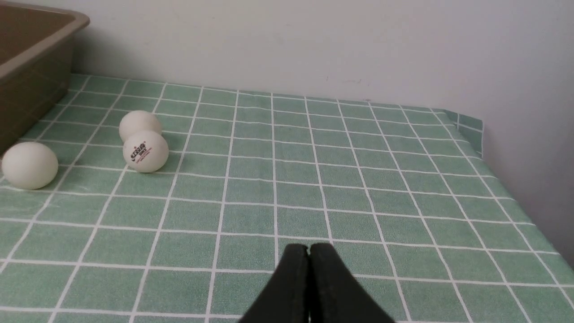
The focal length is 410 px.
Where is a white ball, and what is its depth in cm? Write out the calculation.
Location: (30, 159)
Opposite edges: (29, 141), (29, 189)
Apparent span = 189 - 141 = 48 px
Actual span ≈ 3.9 cm
Depth = focal length × actual span / apparent span = 410 × 3.9 / 48 = 33.3 cm
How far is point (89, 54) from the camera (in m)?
0.529
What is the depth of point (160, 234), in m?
0.324
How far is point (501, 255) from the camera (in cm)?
35.9
